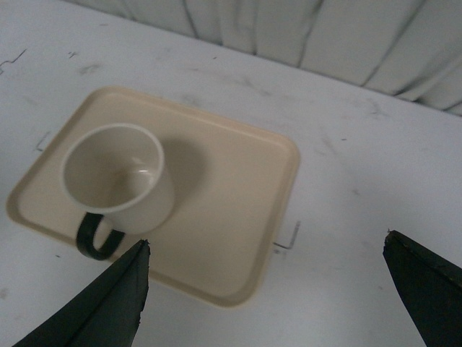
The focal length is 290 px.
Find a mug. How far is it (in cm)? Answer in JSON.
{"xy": [114, 175], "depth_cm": 33.8}
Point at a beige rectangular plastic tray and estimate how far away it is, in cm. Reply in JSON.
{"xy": [233, 169], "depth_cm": 36.0}
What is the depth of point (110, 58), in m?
0.450
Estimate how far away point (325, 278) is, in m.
0.304
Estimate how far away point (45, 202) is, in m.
0.336
